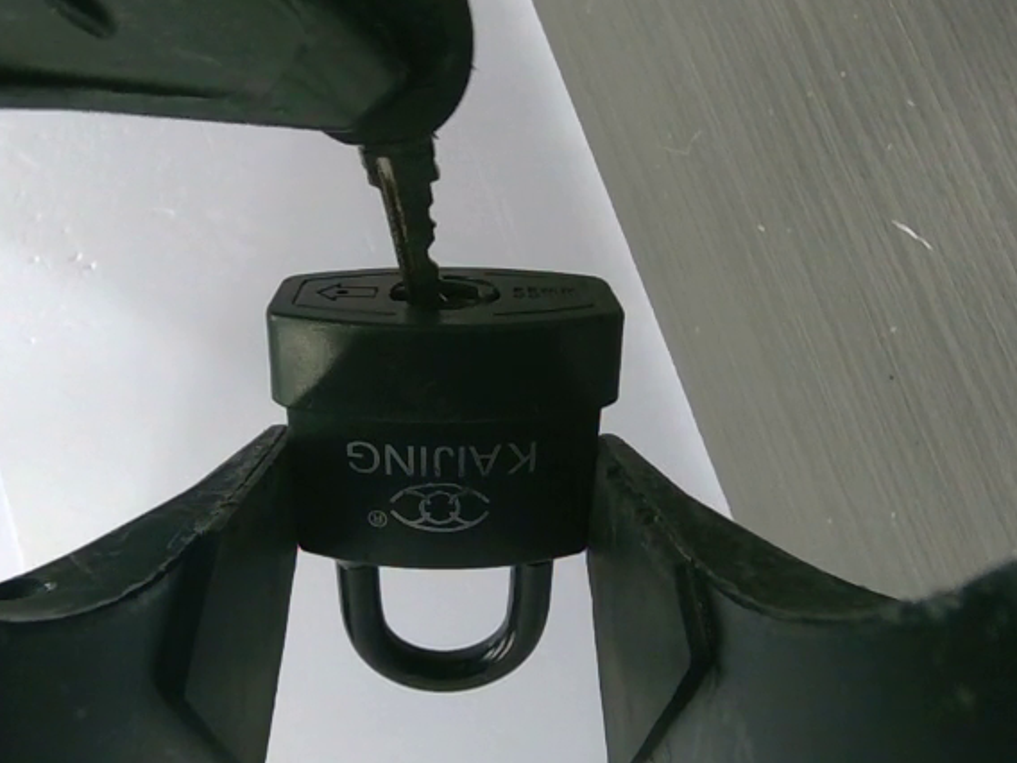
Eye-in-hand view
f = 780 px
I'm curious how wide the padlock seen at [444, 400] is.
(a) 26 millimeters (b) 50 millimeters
b

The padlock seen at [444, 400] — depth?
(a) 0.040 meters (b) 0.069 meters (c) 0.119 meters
c

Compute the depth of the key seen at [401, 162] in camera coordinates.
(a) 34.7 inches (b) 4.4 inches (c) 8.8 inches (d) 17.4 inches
b

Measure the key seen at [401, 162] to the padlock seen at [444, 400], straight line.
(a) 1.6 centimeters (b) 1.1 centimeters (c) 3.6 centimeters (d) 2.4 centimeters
c

